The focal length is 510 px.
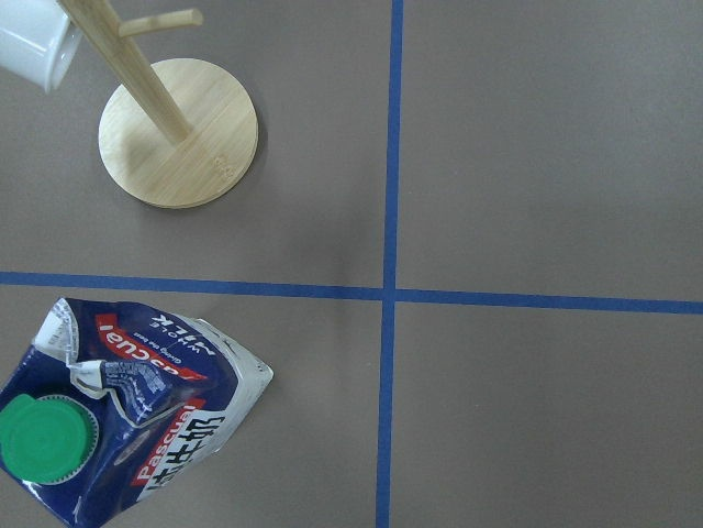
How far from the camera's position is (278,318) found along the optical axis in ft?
1.31

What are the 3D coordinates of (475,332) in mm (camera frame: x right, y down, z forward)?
(96, 51, 398)

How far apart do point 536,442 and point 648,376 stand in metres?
0.10

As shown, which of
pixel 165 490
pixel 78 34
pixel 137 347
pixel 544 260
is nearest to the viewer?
pixel 137 347

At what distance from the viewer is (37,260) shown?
0.41 metres

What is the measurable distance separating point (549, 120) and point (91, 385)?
0.39 metres

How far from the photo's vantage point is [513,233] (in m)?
0.41

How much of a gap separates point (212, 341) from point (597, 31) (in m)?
0.41

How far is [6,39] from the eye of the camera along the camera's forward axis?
0.28 metres

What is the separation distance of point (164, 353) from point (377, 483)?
21.1cm

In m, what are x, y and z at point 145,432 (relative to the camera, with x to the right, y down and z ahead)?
(-0.083, 0.067, 0.206)

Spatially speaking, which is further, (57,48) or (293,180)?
(293,180)

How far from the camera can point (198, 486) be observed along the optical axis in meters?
0.38

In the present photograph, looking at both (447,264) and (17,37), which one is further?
(447,264)

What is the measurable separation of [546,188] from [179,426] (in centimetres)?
32.9

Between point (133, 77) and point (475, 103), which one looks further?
point (475, 103)

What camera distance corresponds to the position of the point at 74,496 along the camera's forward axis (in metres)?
0.20

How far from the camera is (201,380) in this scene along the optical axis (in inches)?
9.08

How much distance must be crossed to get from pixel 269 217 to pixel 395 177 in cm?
10.8

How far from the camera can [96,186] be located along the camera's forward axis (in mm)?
416

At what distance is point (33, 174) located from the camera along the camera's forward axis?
1.369 feet

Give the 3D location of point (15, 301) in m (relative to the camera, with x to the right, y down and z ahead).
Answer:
(-0.263, 0.027, 0.398)

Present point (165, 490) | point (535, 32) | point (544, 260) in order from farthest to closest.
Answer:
1. point (535, 32)
2. point (544, 260)
3. point (165, 490)
